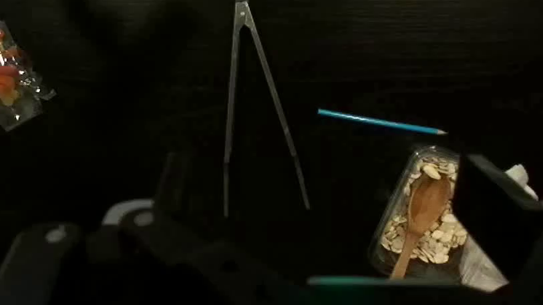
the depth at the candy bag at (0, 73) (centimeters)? about 65.8 centimeters
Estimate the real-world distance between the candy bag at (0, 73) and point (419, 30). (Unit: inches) about 22.5 inches
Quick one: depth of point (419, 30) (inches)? about 24.7 inches
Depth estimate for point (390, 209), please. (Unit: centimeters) about 66.9 centimeters
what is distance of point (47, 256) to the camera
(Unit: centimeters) about 9.8 centimeters
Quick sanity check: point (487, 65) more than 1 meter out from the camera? nope
